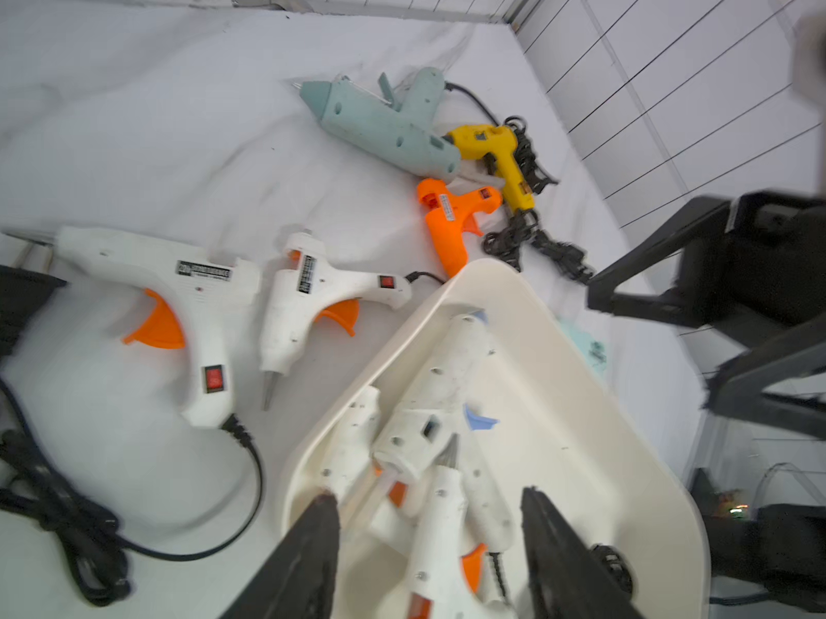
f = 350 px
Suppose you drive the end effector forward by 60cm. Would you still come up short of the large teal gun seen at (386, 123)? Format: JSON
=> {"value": false}
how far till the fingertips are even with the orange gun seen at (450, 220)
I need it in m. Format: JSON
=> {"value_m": 0.289}
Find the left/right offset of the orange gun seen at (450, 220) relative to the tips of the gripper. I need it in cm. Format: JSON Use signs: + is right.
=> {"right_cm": 3.3}
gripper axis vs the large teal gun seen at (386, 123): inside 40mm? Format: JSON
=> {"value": false}
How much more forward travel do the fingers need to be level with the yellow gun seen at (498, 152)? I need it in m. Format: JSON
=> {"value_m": 0.397}
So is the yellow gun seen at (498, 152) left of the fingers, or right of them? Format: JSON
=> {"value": "right"}
